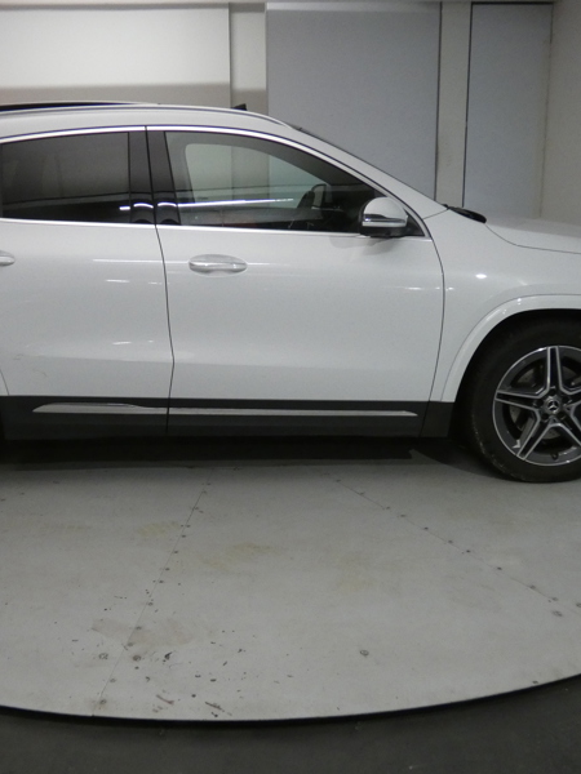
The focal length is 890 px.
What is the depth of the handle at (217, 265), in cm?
359.1
